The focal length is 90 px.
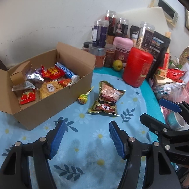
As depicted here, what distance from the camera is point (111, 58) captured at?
1.359 feet

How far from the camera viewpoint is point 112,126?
0.341 ft

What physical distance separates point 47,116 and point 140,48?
37.5 centimetres

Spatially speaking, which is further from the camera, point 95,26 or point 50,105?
point 95,26

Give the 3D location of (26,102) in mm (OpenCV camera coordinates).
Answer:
(-214, 23, 221)

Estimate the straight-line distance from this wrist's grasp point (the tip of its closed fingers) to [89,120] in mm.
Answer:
103

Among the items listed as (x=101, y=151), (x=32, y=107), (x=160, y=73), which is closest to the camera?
(x=32, y=107)

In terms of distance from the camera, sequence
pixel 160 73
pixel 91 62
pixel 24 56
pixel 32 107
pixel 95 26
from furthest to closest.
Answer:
1. pixel 24 56
2. pixel 160 73
3. pixel 95 26
4. pixel 91 62
5. pixel 32 107

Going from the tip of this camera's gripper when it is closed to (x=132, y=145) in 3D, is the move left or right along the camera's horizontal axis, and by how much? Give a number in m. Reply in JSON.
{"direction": "right", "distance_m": 0.048}

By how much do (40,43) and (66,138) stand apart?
653mm

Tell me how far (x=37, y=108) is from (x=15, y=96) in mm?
150

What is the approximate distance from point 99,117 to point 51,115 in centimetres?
13.1

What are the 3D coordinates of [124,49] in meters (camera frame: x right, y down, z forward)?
(0.151, -0.220, 0.381)

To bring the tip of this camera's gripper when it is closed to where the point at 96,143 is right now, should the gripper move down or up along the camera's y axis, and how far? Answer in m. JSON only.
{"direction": "down", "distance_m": 0.075}

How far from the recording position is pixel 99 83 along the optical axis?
0.26 metres

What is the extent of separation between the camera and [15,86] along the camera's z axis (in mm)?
205

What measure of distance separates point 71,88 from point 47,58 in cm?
24.0

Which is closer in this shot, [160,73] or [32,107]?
[32,107]

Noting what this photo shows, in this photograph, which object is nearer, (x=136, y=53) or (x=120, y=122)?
(x=120, y=122)

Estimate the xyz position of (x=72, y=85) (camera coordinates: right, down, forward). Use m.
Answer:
(-0.049, -0.021, 0.200)

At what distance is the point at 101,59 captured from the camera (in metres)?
0.37

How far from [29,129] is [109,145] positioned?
20.6cm

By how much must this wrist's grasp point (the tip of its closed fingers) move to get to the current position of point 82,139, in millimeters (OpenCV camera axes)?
(-15, 67, 61)

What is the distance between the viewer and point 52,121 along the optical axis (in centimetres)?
20.8

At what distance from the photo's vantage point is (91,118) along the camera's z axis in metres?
0.23

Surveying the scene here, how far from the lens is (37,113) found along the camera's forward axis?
16.5cm

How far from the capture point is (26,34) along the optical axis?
40.6 cm
